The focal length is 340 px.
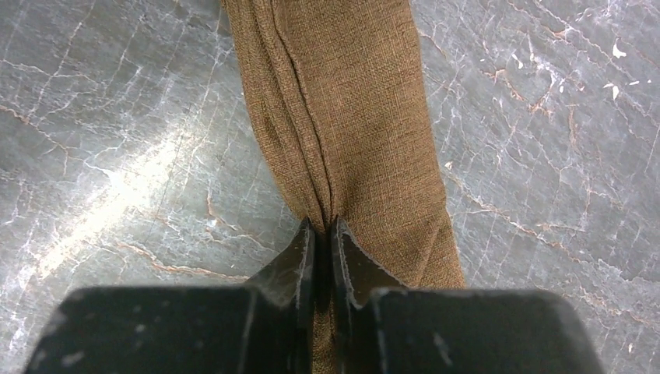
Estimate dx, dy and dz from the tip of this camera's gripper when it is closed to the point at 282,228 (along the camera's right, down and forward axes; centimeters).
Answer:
(-1.9, 0.2, 0.4)

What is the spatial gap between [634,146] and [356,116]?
0.633 ft

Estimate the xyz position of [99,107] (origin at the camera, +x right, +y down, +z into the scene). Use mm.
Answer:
(-93, -32, 135)

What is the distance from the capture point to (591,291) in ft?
0.656

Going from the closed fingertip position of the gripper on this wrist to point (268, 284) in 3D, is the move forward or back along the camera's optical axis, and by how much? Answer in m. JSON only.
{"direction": "back", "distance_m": 0.071}

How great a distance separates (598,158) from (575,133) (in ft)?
0.076

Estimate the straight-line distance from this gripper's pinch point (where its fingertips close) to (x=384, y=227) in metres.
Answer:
0.026

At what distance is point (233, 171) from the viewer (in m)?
0.148

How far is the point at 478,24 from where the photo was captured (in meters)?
0.182

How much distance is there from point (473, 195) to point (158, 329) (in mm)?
175

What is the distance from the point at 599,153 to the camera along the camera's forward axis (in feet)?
0.667

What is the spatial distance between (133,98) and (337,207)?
96mm

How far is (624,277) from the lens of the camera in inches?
8.15

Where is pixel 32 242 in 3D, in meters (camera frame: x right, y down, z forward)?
(-0.114, 0.021, 0.128)

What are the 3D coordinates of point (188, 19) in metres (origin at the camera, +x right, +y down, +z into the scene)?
(-0.060, -0.073, 0.144)

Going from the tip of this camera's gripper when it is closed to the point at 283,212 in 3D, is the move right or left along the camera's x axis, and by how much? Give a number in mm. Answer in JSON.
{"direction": "left", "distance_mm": 19}

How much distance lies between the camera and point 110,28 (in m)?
0.136

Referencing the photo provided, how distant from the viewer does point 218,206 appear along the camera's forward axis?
14.6 centimetres

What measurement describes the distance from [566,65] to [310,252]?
0.645 feet

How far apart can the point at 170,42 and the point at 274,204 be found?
8.2cm

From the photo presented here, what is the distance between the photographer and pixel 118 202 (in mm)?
136

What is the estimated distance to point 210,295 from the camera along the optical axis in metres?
0.034
